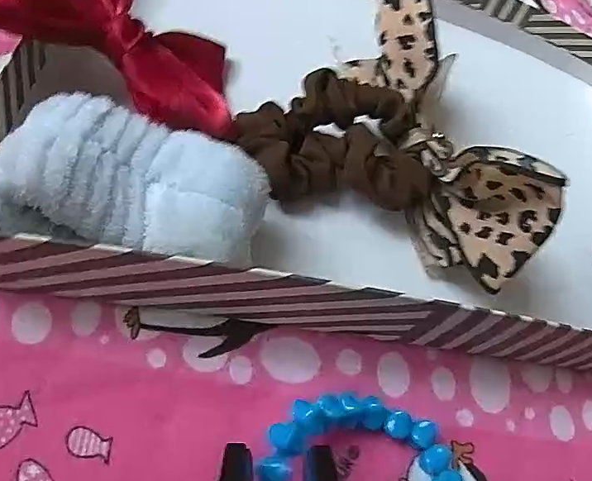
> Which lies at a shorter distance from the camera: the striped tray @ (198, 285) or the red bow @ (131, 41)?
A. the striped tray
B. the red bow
A
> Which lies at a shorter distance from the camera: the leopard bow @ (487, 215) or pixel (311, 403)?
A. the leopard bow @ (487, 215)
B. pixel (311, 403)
B
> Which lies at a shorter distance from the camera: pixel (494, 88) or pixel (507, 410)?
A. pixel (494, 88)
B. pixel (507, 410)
B
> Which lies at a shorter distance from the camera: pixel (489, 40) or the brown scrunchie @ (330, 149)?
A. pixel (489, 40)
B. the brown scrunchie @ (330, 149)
B
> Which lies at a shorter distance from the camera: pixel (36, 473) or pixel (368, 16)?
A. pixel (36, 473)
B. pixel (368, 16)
A
